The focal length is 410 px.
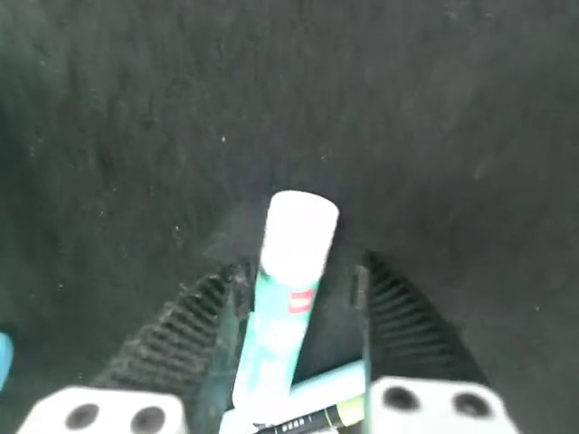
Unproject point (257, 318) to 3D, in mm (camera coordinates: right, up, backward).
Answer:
(-9, -34, -129)

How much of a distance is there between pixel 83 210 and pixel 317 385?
0.107m

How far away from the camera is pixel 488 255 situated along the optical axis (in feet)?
0.462

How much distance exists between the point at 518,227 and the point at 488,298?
0.095 feet

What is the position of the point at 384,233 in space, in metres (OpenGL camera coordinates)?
(0.034, -0.007, -0.139)

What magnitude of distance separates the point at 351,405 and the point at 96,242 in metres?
0.113

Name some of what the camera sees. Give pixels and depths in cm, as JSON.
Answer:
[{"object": "white-capped green glue stick", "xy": [285, 293], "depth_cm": 12.3}]

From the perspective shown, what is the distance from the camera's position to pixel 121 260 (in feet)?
0.479

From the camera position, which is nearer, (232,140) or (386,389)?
(386,389)

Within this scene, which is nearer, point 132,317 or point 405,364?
point 405,364

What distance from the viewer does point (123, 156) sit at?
131mm

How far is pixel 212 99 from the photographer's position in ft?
0.402

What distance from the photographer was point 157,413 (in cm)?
7.4

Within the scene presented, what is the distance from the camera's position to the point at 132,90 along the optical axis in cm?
12.2

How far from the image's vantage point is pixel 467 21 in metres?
0.112

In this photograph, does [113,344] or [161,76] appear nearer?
[161,76]

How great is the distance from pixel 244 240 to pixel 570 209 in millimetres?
107

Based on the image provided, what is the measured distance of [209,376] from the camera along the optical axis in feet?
0.284
